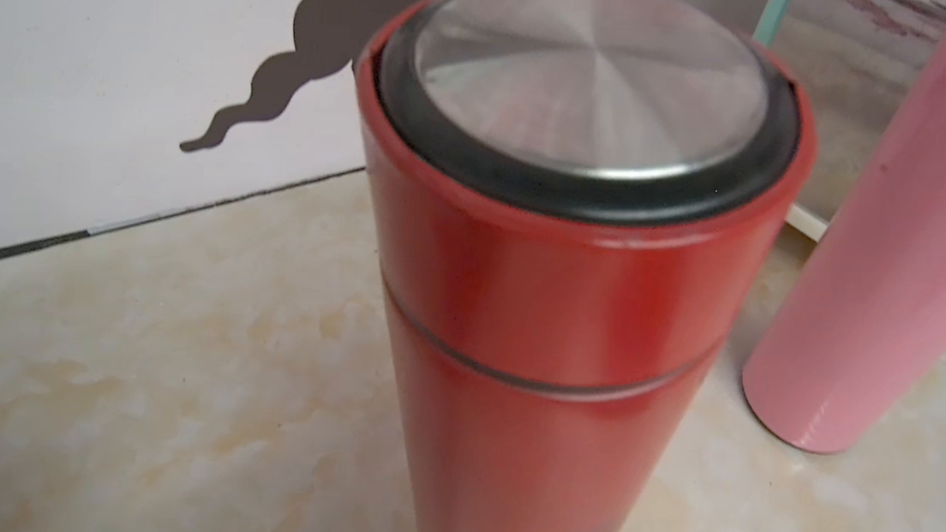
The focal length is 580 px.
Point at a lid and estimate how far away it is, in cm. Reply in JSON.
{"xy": [571, 92], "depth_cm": 7.4}
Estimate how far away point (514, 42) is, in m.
0.080
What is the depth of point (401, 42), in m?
0.081
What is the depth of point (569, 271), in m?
0.067
